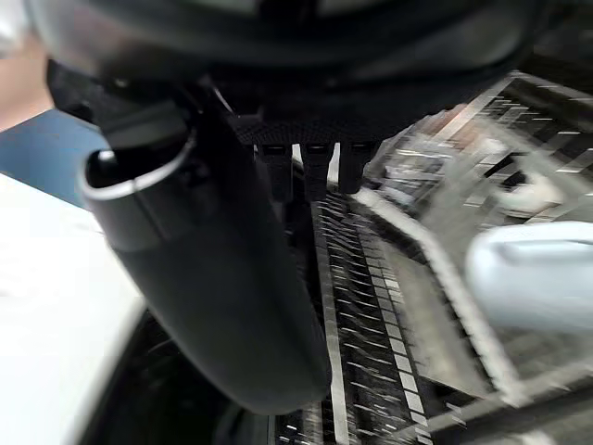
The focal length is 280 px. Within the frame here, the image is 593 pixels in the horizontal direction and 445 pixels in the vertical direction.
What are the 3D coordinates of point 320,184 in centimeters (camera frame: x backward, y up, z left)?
(-14.8, 2.3, -1.1)

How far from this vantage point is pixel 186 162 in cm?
4.7

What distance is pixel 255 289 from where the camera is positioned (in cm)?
6.1

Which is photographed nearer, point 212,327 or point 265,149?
point 212,327

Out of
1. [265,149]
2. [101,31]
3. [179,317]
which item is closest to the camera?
[101,31]

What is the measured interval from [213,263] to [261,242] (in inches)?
0.42

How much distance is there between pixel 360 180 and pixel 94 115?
0.112 meters

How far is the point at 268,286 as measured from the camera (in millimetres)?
62

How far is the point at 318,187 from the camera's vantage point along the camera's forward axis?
0.490 feet

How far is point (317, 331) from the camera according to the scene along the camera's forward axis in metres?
0.080

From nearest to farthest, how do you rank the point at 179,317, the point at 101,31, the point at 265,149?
the point at 101,31
the point at 179,317
the point at 265,149

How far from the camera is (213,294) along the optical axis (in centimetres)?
5.7

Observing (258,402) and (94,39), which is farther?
(258,402)

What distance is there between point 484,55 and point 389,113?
0.061ft

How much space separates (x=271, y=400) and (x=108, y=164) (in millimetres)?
70

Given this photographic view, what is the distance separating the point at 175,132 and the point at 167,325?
4.2cm

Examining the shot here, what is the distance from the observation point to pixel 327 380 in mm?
87

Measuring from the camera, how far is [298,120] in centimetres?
6.6

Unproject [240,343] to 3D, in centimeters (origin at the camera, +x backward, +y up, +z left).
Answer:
(-6.5, -2.7, 1.4)

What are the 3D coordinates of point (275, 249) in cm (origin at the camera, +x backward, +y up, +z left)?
(-6.3, -0.5, 0.6)

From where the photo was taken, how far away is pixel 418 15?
40 mm

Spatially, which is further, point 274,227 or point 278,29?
point 274,227
